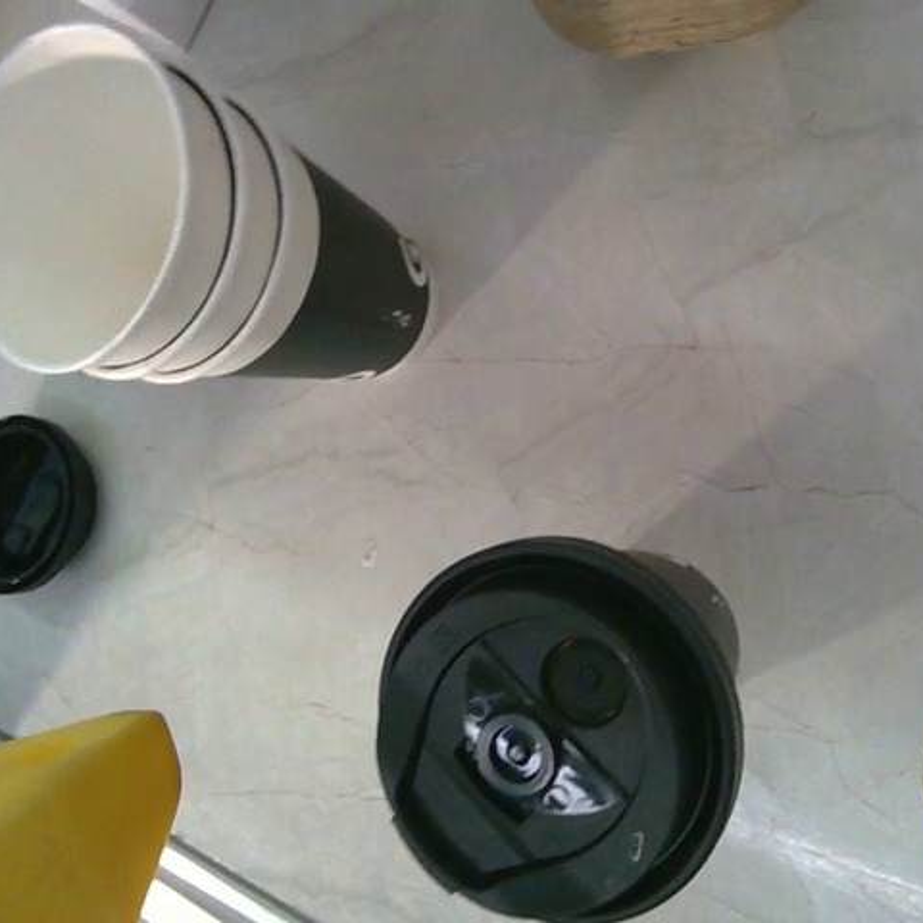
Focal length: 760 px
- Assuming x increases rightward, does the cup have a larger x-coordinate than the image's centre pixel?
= no
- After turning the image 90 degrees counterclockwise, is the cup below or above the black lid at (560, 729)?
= below
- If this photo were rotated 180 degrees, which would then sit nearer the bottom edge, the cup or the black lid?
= the cup
